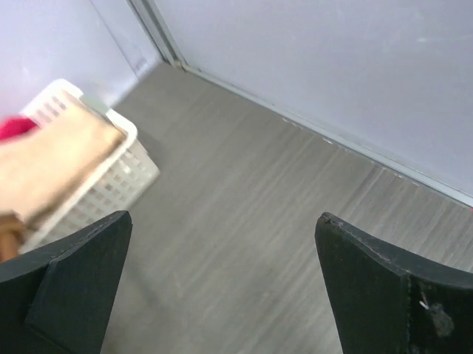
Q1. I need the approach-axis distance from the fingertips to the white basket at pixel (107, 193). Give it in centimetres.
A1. About 14.8 centimeters.

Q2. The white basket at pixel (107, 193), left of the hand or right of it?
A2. Left.

